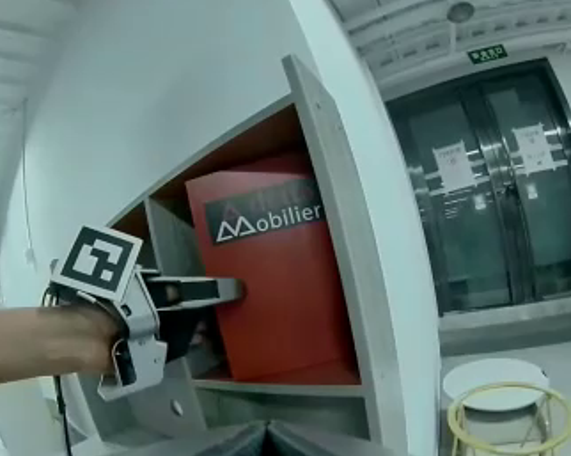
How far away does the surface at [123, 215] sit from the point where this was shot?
Approx. 413 millimeters.

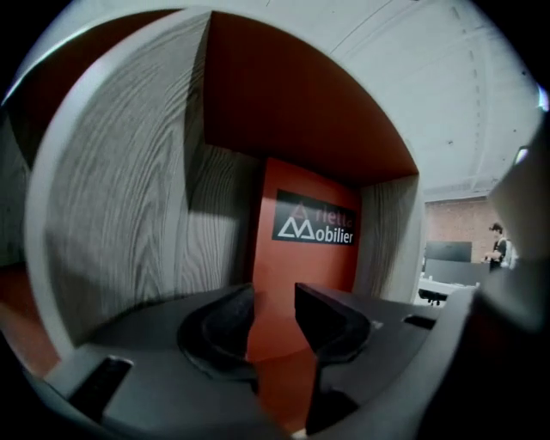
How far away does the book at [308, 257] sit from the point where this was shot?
Approx. 154 millimeters.

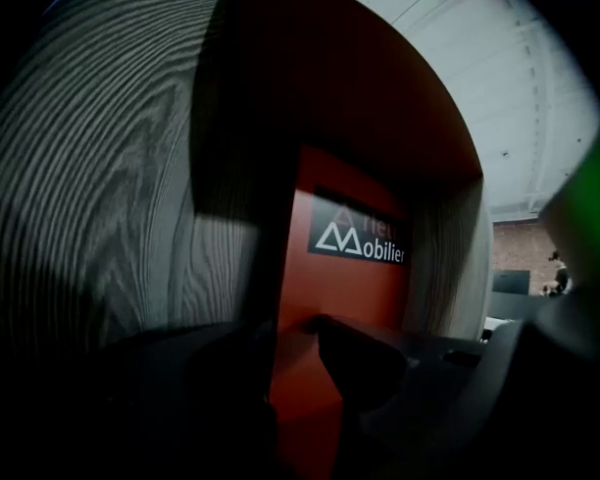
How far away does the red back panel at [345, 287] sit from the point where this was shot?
Approx. 120 millimeters.

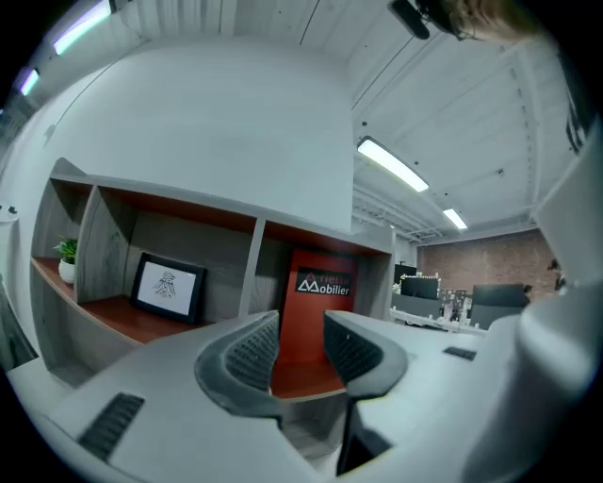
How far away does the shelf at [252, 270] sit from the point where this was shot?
Approx. 177 millimeters.

